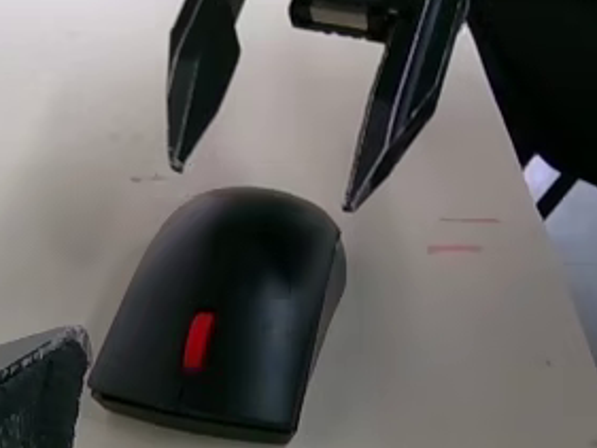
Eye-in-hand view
### Along the viewing direction, how far away is the mouse?
232 millimetres

### Tell me how wide the mouse is.
61 millimetres

